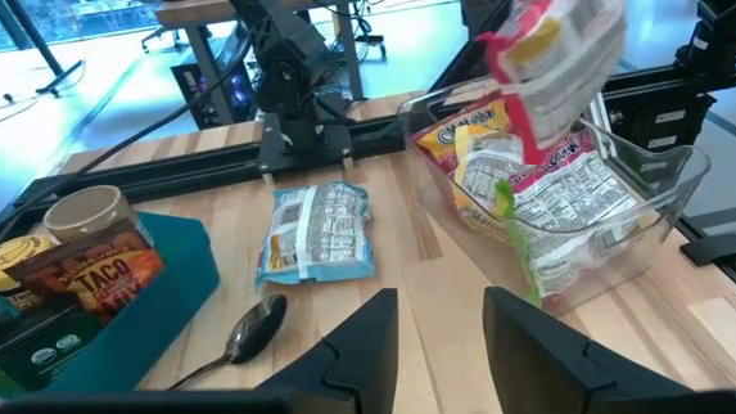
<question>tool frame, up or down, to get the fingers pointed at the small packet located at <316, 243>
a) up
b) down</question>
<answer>b)</answer>
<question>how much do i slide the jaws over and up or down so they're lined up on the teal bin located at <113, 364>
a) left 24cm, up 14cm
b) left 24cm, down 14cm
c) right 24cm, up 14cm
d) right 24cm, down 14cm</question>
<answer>b)</answer>
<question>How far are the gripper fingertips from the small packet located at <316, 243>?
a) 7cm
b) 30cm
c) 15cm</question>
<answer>b)</answer>
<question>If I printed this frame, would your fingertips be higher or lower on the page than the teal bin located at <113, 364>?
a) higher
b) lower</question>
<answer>a)</answer>
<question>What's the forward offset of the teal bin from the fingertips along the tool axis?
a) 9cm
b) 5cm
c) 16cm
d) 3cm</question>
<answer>c)</answer>
